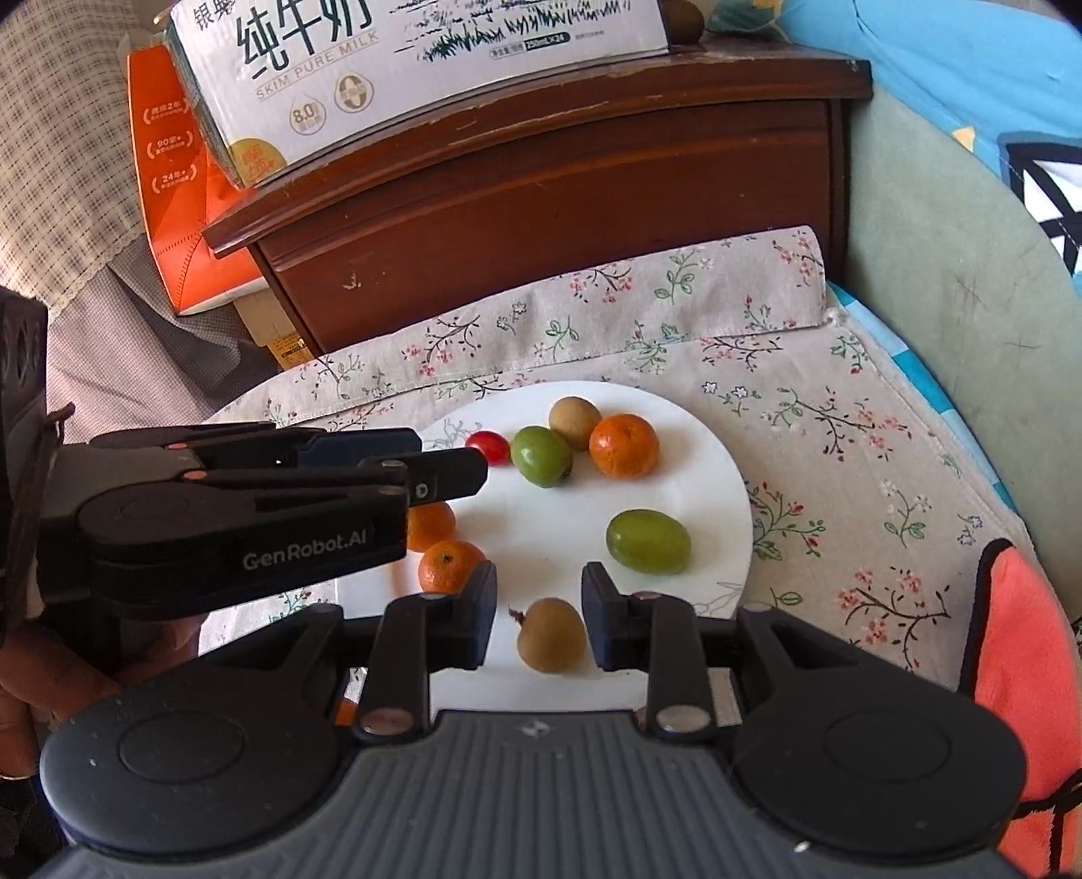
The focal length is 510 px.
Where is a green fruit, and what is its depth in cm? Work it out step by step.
Location: (648, 541)
Endpoints: (606, 535), (691, 547)
Apparent size = sqrt((691 - 606)^2 + (547 - 535)^2) = 86 px
Real size: about 3.6 cm
Depth = focal length * real size / apparent size = 510 * 3.6 / 86 = 21.3 cm
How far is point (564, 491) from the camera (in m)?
0.25
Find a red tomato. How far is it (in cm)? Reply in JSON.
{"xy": [501, 453], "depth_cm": 27.1}
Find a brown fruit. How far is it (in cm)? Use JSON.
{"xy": [554, 633], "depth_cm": 17.3}
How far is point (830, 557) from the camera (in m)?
0.20
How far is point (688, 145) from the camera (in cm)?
27.0
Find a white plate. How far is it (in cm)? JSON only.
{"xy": [539, 535], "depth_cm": 24.0}
